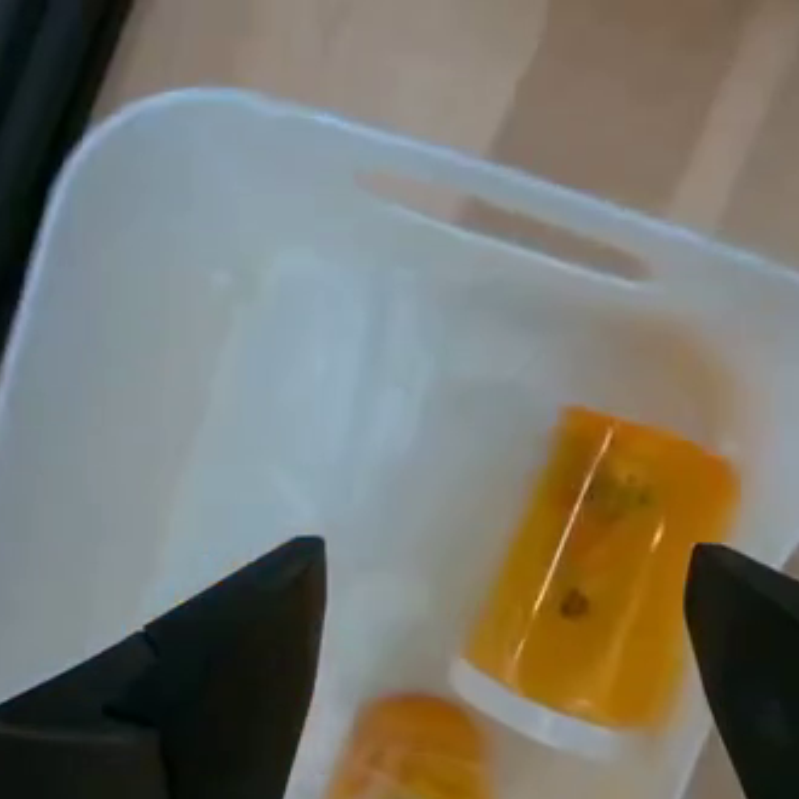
[INFO] Camera frame vertical offset sign from the gripper's centerline for the orange bottle @ x=567, y=669: down
[INFO] the white cap @ x=553, y=727 fingertip range: 10.1 centimeters
[INFO] lateral correction for the orange bottle @ x=567, y=669: 2.0 centimeters to the right
[INFO] tool tip to the orange bottle @ x=567, y=669 along axis: 6.0 centimeters
